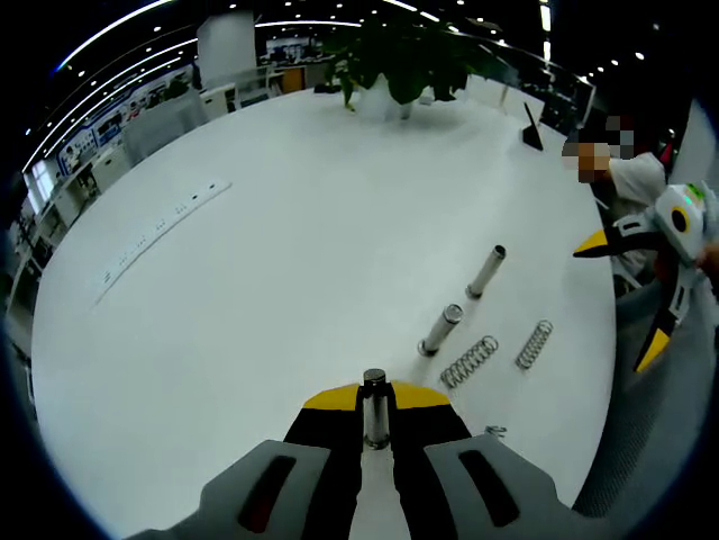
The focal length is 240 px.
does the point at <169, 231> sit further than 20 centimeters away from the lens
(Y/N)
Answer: Y.
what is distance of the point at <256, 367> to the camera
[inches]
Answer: 6.3 inches.
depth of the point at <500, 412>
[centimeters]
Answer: 14.3 centimeters.
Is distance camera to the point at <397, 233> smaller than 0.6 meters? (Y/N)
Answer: Y.
